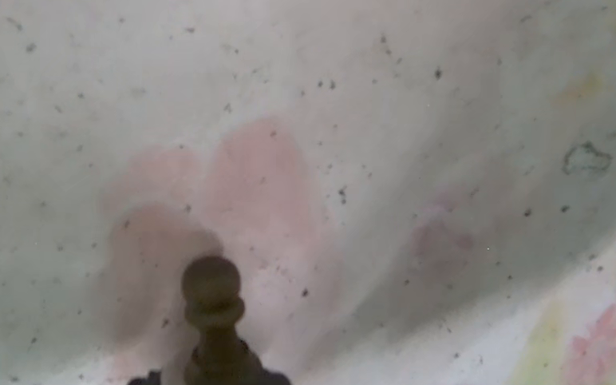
> What's the distance to the brown pawn near column 211, row 295 from the camera position?
A) 10.4 cm B) 6.0 cm C) 3.5 cm
A
> How much further from the lens than the surface at column 308, row 77 is the surface at column 381, row 371?
A) 9.2 cm B) 18.0 cm C) 4.7 cm
C
> Please report the distance between the lens and the surface at column 590, row 129.
A) 15.3 cm B) 6.3 cm C) 9.9 cm
A
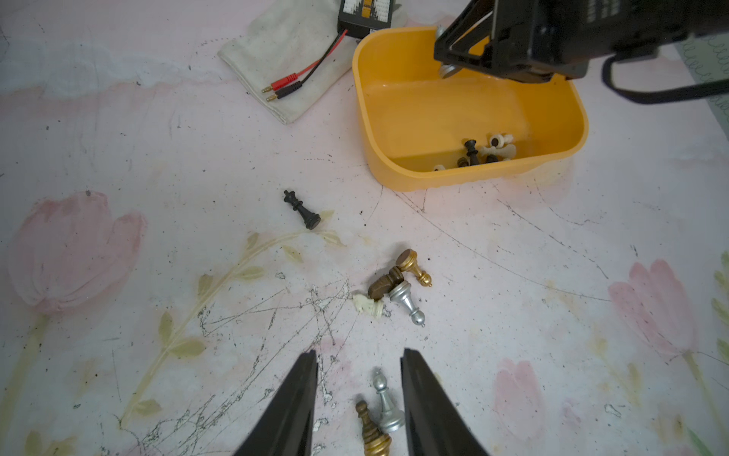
> What's the distance to the surface at column 179, row 377 from the camera position?
A) 12.3 cm B) 74.7 cm C) 40.9 cm D) 22.4 cm
D
> How much further from the lens than the surface at column 532, row 376 is the surface at column 509, row 225?
A) 4.3 cm B) 2.1 cm
A
> Please report the distance between the lens and the surface at column 91, row 299.
A) 47.5 cm B) 23.1 cm
B
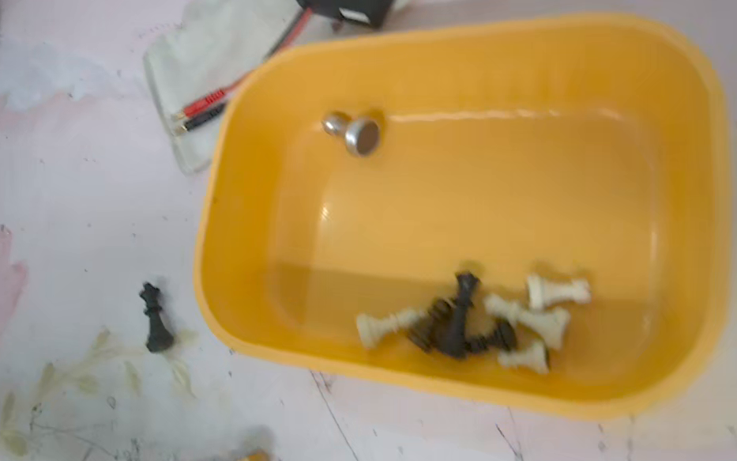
> What's the distance to the yellow-orange storage box near column 222, row 258 from the camera position?
A) 60.2 cm B) 42.7 cm C) 30.2 cm
C
> How much further from the lens than the surface at column 654, row 413 is the surface at column 62, row 264?
A) 7.4 cm B) 15.5 cm
B
> Please report the distance between the lens and the surface at column 652, row 221.
A) 13.5 cm B) 27.5 cm C) 19.3 cm
B
